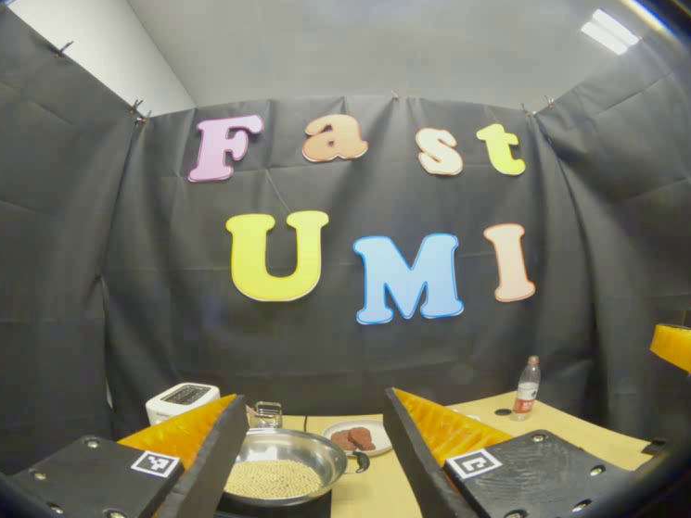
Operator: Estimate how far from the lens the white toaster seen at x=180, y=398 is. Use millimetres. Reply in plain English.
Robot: That's 598 mm.
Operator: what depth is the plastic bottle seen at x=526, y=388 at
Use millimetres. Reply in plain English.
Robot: It's roughly 655 mm from the lens.
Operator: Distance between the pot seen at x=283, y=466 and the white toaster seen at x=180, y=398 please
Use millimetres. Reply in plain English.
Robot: It comes to 332 mm.
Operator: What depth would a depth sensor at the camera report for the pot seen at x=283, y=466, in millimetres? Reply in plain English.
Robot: I'd estimate 474 mm.
